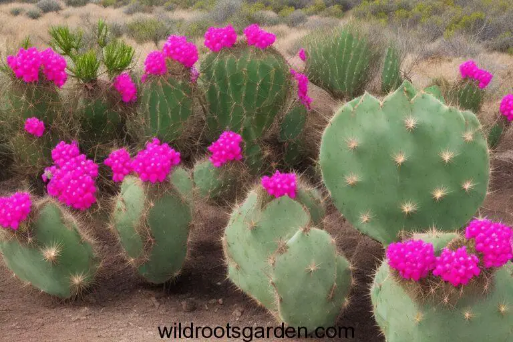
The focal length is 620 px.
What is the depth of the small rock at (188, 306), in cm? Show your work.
Endpoints: (181, 305), (196, 305)
Actual span ≈ 8.3 cm
Span in pixels = 196 - 181 = 15 px
Distance from the camera = focal length * actual span / span in pixels = 620 * 8.3 / 15 = 343.1 cm
